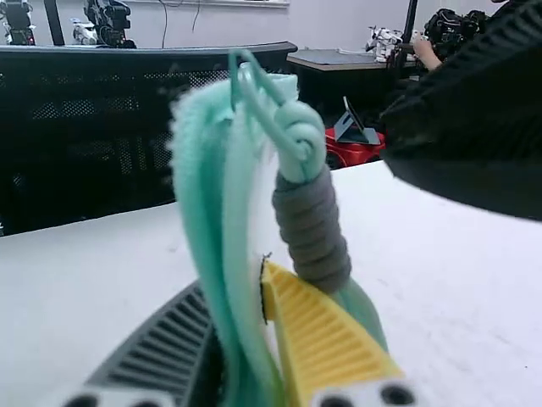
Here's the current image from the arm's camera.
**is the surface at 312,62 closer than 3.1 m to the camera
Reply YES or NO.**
YES.

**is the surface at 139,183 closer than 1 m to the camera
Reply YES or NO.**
YES.

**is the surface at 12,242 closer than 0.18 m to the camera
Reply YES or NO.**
NO.

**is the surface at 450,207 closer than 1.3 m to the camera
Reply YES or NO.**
YES.

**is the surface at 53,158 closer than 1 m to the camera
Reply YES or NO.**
YES.

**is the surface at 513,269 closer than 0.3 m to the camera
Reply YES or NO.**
NO.

